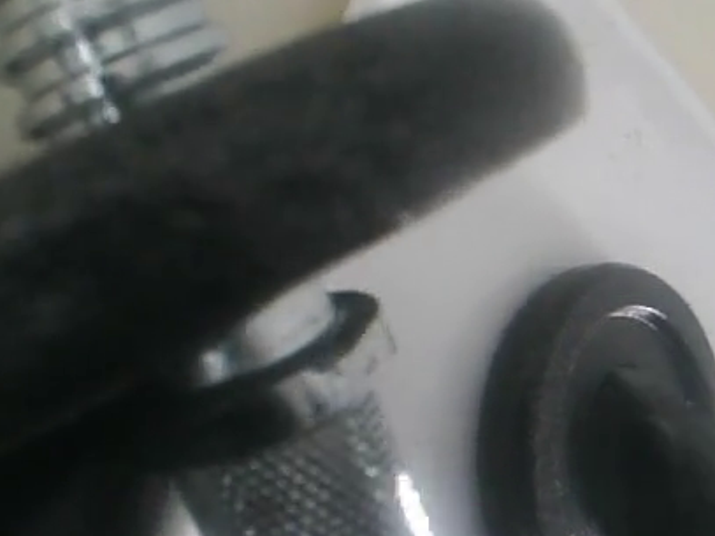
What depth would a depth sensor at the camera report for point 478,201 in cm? Roughly 19.5 centimetres.
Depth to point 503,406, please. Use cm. Roughly 17.8 centimetres.
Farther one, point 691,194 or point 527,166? Point 691,194.
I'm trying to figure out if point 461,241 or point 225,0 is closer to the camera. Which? Point 225,0.
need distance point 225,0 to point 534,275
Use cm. Roughly 9.5 centimetres.
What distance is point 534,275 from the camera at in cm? Roughly 20.4 centimetres.
